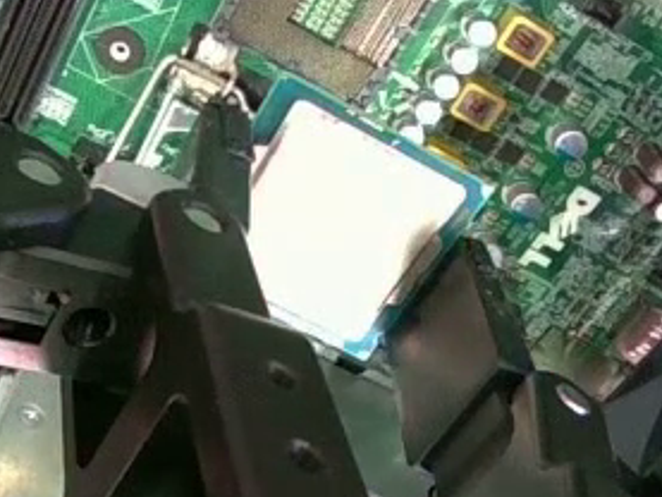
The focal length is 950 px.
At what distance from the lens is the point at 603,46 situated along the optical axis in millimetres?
233

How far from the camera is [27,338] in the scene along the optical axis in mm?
104

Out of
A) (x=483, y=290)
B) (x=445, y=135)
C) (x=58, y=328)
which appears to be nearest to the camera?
(x=58, y=328)

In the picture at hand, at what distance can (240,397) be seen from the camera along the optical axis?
0.267 ft

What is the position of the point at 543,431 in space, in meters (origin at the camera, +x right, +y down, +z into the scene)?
(0.025, 0.022, 0.114)

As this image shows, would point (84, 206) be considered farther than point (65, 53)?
No

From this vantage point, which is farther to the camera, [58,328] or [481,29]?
[481,29]

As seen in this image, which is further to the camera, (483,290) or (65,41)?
(65,41)

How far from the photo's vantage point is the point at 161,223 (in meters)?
0.107

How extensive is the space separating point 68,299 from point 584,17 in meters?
0.164

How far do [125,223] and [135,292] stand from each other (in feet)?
0.037

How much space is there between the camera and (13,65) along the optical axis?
226 mm

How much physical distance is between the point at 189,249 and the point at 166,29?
137 millimetres

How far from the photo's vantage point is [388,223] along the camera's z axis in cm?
15.1

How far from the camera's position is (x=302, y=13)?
0.739 ft

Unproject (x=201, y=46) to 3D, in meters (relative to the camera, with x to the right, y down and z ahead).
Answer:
(-0.031, -0.049, 0.229)

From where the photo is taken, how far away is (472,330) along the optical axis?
13.8 cm

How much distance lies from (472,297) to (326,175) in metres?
0.029

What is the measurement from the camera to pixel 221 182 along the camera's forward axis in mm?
128

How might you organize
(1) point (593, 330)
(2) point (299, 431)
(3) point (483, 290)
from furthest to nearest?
(1) point (593, 330) > (3) point (483, 290) > (2) point (299, 431)

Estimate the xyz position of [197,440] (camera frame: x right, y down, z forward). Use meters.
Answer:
(-0.012, 0.017, 0.081)

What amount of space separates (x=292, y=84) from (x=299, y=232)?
0.077 feet
